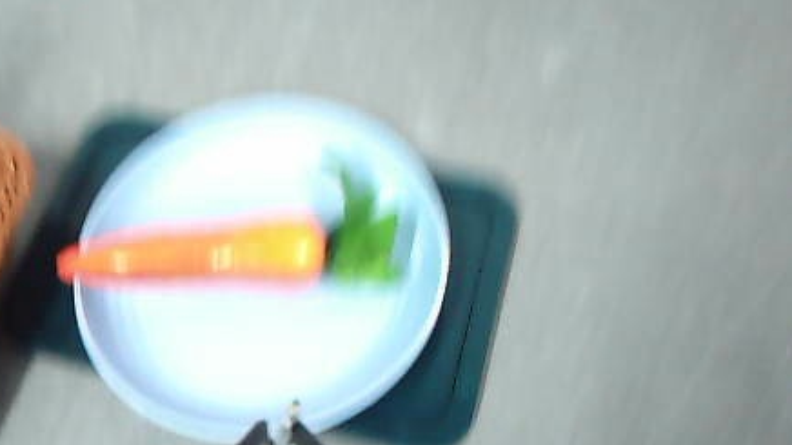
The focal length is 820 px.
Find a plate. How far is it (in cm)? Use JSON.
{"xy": [209, 360], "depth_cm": 43.6}
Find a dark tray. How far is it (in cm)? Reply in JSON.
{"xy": [427, 413], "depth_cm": 41.0}
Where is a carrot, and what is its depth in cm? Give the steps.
Pixel: (286, 249)
Endpoints: (191, 228), (191, 279)
Apparent size = 279 - 228 = 51 px
True size: about 2.6 cm
Distance from the camera = focal length * true size / apparent size = 820 * 2.6 / 51 = 41.8 cm
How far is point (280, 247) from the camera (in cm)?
41.3
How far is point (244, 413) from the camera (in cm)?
41.5
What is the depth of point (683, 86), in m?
0.487
